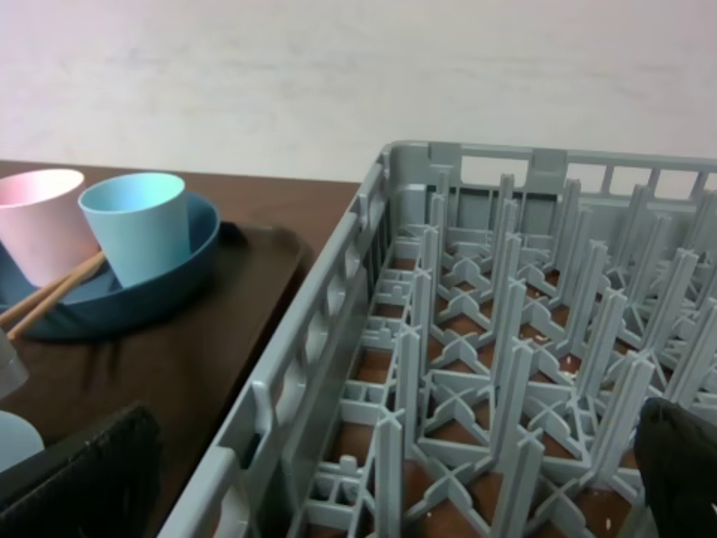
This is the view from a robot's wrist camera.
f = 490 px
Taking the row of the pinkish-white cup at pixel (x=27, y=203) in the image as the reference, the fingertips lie below it.
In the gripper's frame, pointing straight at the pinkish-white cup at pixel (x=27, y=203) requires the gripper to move down.
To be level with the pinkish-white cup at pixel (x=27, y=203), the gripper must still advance 265 millimetres.
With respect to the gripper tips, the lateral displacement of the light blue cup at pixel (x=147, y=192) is 198 millimetres to the left.
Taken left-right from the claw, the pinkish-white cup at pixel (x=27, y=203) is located 265 millimetres to the left.
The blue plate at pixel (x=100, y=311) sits 313 millimetres from the gripper's fingertips.
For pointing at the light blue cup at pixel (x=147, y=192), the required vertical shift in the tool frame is down.
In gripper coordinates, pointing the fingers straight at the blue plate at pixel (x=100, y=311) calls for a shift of 201 millimetres to the left and 97 millimetres down.
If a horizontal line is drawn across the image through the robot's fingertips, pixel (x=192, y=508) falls below it.
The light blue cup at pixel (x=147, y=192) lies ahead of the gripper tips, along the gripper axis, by 310 millimetres.
